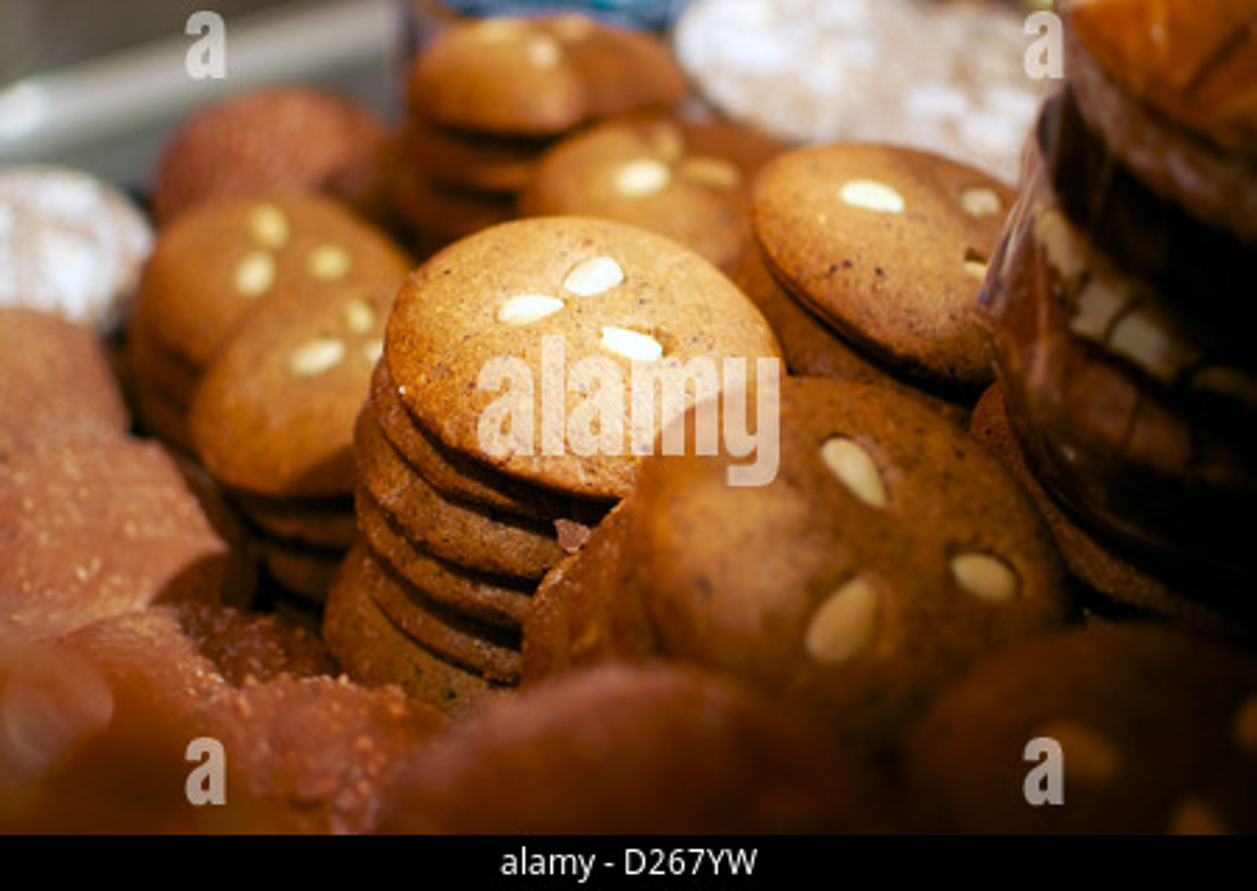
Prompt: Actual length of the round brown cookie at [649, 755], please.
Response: around 76 millimeters

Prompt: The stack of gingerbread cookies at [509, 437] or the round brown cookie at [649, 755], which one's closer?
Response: the round brown cookie

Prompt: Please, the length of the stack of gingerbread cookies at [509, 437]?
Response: around 112 millimeters

